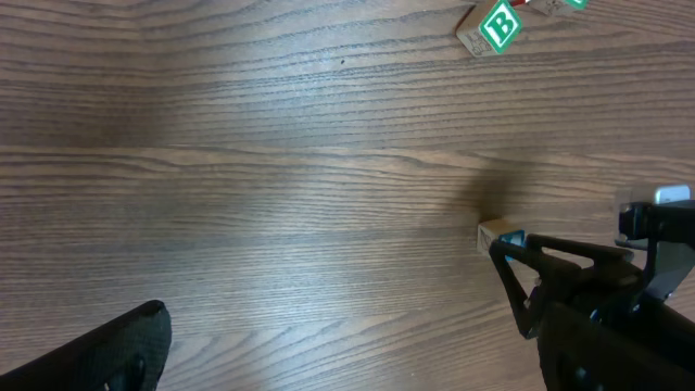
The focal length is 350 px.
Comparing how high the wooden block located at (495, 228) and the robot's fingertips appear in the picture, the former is higher.
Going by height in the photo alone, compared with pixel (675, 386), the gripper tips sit higher.
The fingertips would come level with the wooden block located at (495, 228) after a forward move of 21.7 cm.
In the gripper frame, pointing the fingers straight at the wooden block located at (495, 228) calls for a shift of 14.0 cm to the right and 10.3 cm down.
